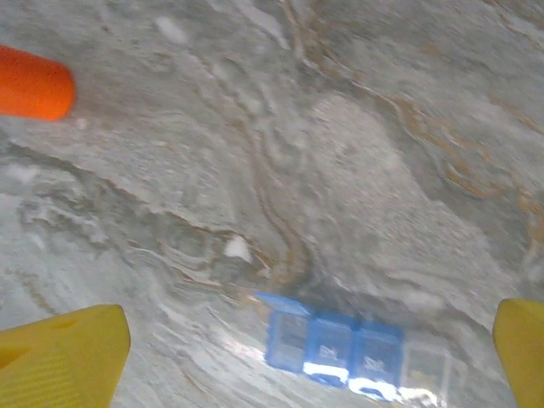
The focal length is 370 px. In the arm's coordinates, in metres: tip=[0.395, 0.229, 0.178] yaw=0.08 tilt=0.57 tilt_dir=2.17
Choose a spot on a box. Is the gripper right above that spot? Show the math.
Box: pixel (347, 350)
Spot straight below the gripper: (384, 243)
Error right in the picture ≈ -0.022 m
Error up in the picture ≈ -0.063 m
Picture right, in the arm's axes = (cos(yaw), sin(yaw)) = (cos(0.08), sin(0.08)) = (0.997, 0.080)
Picture up, in the arm's axes = (-sin(yaw), cos(yaw)) = (-0.080, 0.997)
Move = error right × picture right + error up × picture up = -0.022 × (0.997, 0.080) + (-0.063) × (-0.080, 0.997) = (-0.017, -0.065) m
New position = tip + move = (0.395, 0.229) + (-0.017, -0.065) = (0.378, 0.164) m
Length of the move = √((-0.017)² + (-0.065)²) = 0.067 m
Lined up (within 0.02 m)? 0.067 ≥ 0.02, so no
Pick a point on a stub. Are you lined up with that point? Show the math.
Stub: pixel (34, 84)
Spot straight below the gripper: (384, 243)
Error right in the picture ≈ -0.260 m
Error up in the picture ≈ 0.122 m
Picture right, in the arm's axes = (cos(yaw), sin(yaw)) = (cos(0.08), sin(0.08)) = (0.997, 0.080)
Picture up, in the arm's axes = (-sin(yaw), cos(yaw)) = (-0.080, 0.997)
Move = error right × picture right + error up × picture up = -0.260 × (0.997, 0.080) + 0.122 × (-0.080, 0.997) = (-0.269, 0.101) m
New position = tip + move = (0.395, 0.229) + (-0.269, 0.101) = (0.126, 0.330) m
Length of the move = √((-0.269)² + 0.101²) = 0.287 m
Lined up (within 0.02 m)? 0.287 ≥ 0.02, so no
